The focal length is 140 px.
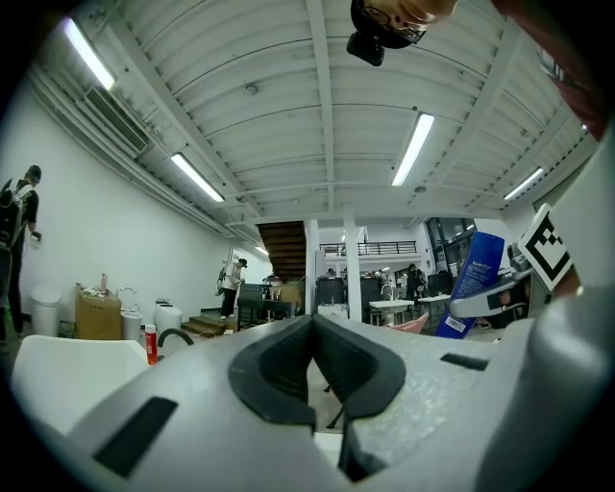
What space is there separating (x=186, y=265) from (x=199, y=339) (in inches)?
69.05

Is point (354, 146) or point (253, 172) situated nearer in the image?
point (354, 146)

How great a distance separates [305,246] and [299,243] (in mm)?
190

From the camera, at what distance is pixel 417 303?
2.615 m

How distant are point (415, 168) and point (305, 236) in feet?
9.888

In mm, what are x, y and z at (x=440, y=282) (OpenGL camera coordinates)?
(3093, -933, -2670)

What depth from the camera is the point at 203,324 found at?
8.404 ft

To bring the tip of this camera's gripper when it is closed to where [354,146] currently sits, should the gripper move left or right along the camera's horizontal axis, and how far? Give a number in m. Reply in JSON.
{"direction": "right", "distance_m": 0.620}

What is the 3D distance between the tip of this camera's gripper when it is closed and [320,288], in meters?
2.959

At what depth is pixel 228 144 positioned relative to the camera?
169.6 cm

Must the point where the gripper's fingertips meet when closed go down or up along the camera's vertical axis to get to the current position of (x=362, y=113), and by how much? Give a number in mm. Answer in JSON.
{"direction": "up", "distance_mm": 1563}

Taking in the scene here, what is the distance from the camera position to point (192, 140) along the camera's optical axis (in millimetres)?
1352

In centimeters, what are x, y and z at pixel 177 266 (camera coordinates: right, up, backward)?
(-295.7, -54.1, -256.8)

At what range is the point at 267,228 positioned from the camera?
12.876ft

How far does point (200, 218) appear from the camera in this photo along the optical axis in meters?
2.907

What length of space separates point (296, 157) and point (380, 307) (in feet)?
9.276

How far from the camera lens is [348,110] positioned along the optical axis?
129.9 centimetres

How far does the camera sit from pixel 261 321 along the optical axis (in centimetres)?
258.1

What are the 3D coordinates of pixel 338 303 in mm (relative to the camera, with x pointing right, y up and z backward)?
(590, -1221, -2761)

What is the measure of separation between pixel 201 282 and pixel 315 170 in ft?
12.535

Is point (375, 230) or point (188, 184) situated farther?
point (375, 230)

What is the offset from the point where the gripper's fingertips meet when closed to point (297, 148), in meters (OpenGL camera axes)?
(-0.178, 1.395, -1.740)

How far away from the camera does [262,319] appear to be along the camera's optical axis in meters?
2.679

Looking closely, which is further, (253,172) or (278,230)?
(278,230)

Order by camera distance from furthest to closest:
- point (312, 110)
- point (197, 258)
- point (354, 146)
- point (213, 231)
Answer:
point (213, 231) → point (197, 258) → point (354, 146) → point (312, 110)

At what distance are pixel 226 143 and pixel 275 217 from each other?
1.913 metres

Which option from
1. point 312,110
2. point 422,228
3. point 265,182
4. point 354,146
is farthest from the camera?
point 422,228
